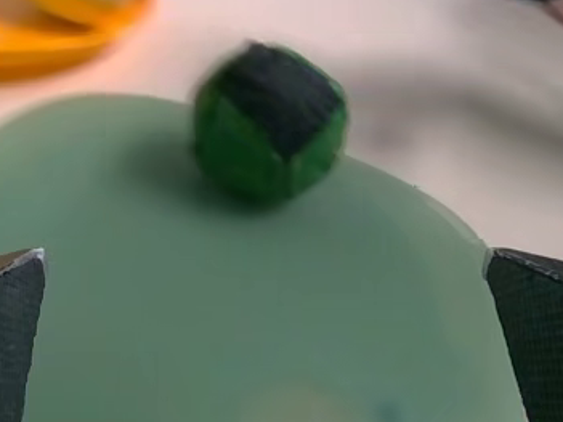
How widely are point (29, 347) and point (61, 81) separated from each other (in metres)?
0.22

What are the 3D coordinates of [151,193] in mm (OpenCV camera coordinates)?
(-49, -7, 237)

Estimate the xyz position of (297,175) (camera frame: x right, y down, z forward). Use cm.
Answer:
(0.5, -1.3, 23.6)

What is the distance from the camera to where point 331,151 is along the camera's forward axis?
24.0cm

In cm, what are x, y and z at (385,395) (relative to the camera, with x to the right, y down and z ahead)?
(3.1, 5.6, 19.4)

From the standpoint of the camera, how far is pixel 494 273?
103 mm

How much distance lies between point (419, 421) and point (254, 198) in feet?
0.33

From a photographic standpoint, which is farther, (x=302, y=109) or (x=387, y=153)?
(x=387, y=153)

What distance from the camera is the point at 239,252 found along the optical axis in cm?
22.6

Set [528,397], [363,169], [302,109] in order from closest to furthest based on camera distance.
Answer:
1. [528,397]
2. [302,109]
3. [363,169]

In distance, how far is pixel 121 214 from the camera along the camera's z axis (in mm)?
224

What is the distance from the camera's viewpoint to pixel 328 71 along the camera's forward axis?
370mm

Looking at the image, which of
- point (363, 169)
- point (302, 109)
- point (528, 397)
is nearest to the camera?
point (528, 397)

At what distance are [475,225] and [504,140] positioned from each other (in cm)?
9.8

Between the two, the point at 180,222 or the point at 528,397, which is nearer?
the point at 528,397

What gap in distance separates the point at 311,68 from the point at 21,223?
4.61 inches

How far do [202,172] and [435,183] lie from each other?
112 millimetres

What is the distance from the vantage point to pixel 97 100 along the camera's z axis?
11.06 inches

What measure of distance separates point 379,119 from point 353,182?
7.0cm

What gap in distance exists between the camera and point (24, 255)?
0.09 m

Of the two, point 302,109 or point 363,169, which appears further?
point 363,169

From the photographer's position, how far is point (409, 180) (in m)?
0.30

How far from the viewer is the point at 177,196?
0.789 feet
